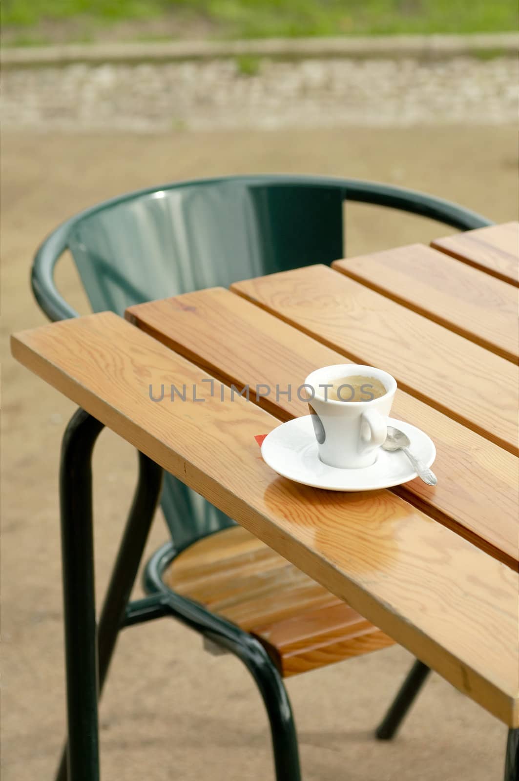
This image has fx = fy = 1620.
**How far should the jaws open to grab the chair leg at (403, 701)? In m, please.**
0.02

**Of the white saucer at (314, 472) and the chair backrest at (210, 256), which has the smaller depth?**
white saucer

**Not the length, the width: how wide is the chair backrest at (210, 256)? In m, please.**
0.45

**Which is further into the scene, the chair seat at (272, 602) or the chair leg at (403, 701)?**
chair leg

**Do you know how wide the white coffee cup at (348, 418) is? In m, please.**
0.07

